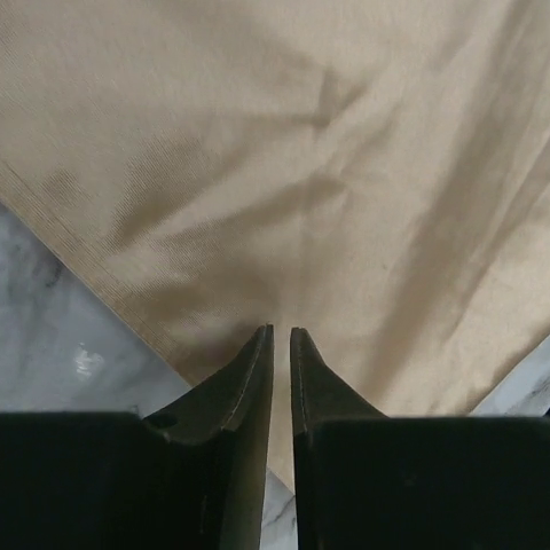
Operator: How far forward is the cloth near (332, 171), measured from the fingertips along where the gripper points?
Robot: 41 millimeters more.
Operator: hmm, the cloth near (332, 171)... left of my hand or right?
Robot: Right.
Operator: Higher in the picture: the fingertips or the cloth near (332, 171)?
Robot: The cloth near (332, 171) is higher in the picture.
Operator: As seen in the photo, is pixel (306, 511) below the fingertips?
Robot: Yes.
